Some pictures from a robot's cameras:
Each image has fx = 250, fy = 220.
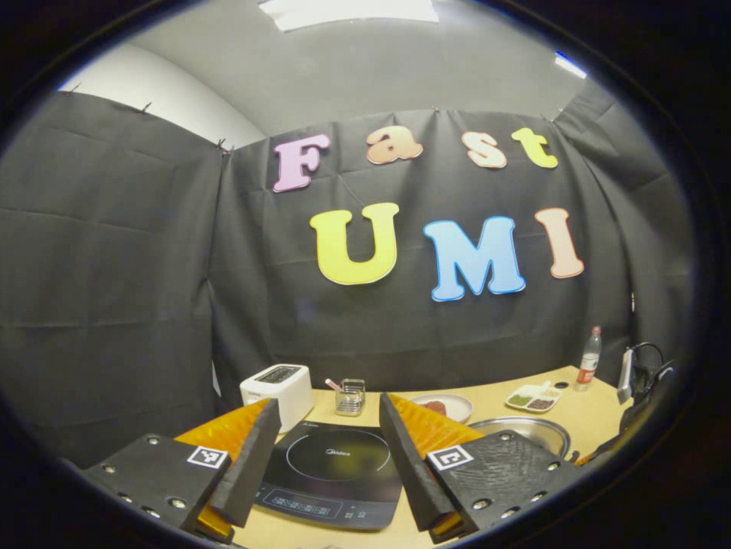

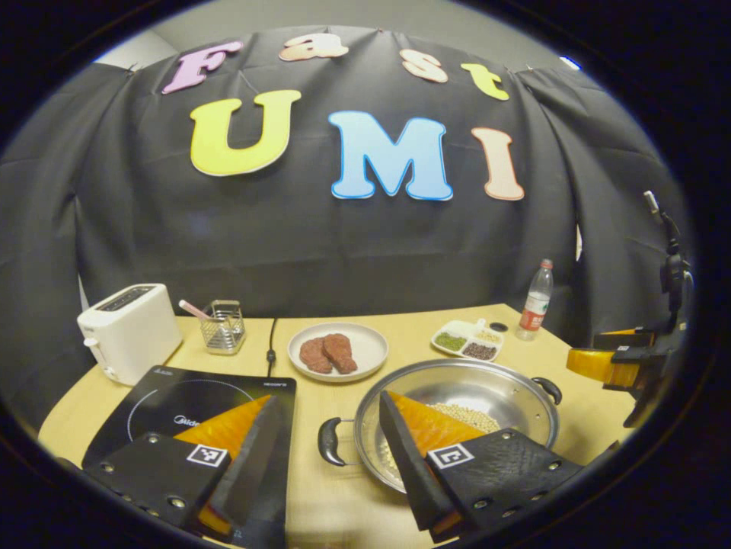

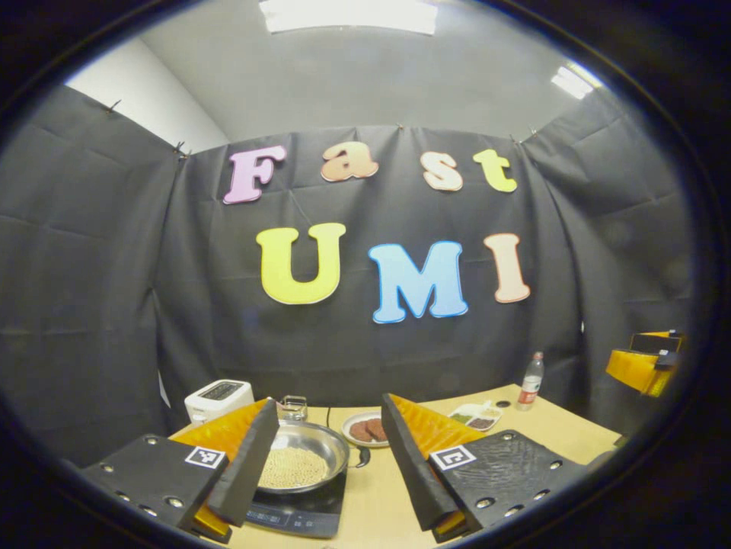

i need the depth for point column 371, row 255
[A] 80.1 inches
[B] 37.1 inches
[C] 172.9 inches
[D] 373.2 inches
B
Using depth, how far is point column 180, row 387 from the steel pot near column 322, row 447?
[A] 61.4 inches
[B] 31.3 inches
B
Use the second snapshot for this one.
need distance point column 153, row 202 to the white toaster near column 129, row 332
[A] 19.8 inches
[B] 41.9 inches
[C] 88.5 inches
A
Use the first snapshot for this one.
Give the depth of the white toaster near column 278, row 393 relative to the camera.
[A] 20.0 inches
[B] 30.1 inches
A
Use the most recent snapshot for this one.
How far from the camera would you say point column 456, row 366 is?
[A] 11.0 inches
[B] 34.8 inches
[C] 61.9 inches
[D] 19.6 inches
B
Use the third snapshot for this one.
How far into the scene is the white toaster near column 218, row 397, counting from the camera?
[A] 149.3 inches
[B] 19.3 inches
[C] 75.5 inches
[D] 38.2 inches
B
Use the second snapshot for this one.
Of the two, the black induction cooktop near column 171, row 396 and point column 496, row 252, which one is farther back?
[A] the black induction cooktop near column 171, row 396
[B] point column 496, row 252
B
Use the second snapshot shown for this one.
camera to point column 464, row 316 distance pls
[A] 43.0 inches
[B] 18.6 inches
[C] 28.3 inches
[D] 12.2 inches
C
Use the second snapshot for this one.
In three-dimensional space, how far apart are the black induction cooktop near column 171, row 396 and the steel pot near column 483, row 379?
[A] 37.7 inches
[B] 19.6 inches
B
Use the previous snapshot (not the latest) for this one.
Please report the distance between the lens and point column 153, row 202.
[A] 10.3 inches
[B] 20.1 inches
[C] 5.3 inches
B
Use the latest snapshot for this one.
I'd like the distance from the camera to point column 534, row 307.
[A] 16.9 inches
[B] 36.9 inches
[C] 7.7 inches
B
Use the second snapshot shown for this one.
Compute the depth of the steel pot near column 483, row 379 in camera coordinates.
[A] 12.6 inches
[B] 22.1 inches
A
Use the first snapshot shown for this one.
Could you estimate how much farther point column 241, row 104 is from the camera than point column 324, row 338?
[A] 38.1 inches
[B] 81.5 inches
A
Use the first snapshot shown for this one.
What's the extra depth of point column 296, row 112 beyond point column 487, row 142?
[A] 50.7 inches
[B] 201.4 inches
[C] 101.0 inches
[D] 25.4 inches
A
